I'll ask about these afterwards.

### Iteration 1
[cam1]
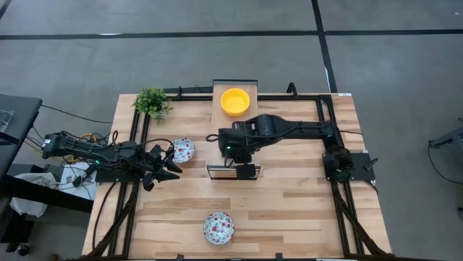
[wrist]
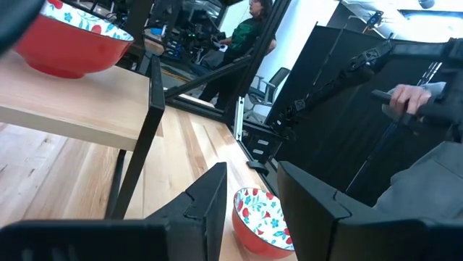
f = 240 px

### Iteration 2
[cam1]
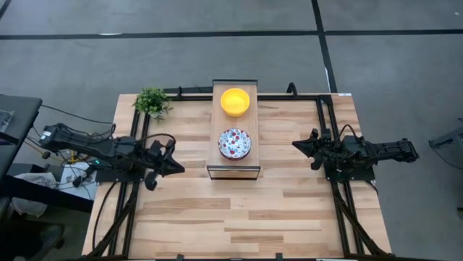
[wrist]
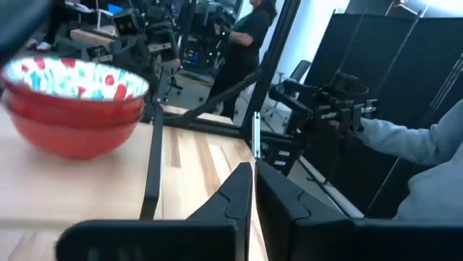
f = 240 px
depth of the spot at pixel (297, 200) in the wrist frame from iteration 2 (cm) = 6.8
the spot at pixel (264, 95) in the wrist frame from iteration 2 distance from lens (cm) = 76.1
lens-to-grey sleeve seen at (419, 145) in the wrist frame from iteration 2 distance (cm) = 67.5
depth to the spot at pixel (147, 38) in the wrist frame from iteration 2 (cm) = 49.0
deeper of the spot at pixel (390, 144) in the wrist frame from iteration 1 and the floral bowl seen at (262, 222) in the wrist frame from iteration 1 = spot at pixel (390, 144) in the wrist frame from iteration 1
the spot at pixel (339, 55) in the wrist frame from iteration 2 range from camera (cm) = 246.0
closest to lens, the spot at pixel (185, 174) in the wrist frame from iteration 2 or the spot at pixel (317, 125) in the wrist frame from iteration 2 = spot at pixel (185, 174) in the wrist frame from iteration 2
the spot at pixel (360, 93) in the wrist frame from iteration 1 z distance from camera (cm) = 217.1
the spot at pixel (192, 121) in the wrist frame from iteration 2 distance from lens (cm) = 76.5
